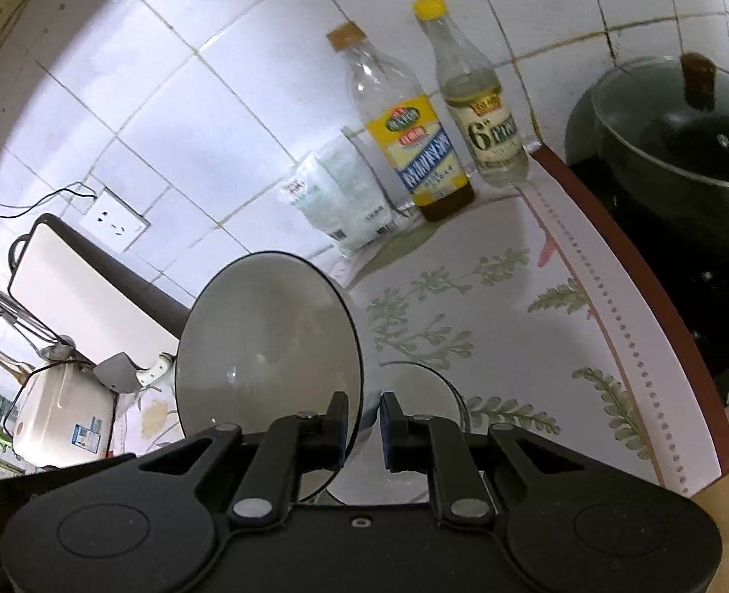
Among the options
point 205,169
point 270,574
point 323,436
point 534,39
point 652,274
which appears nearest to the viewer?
point 270,574

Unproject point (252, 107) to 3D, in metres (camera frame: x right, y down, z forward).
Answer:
(-0.130, -0.224, 0.378)

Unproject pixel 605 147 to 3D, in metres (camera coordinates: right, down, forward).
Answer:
(0.249, -0.159, 0.299)

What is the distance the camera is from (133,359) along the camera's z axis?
626 millimetres

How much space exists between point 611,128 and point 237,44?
1.270ft

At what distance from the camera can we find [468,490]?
60mm

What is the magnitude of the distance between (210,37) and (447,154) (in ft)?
0.982

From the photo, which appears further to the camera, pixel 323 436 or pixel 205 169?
pixel 205 169

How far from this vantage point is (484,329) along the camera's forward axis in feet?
1.123

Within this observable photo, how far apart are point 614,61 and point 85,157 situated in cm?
72.4

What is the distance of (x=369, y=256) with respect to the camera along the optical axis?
0.485 m

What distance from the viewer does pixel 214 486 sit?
0.066 meters

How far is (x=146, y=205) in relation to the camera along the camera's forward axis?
449mm

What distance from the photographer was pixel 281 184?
466mm

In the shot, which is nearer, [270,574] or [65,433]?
[270,574]

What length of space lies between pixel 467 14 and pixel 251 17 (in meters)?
0.233

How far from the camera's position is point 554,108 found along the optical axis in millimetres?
398

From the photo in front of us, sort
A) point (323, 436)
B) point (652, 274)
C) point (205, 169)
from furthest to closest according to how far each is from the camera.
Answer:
point (205, 169), point (652, 274), point (323, 436)

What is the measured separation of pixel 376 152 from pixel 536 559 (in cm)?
45.3

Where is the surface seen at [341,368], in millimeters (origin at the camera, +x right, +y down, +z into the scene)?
(-11, 33, 166)

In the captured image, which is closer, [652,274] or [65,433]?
[652,274]

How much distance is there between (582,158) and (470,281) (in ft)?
0.952

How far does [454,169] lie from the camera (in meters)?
0.405
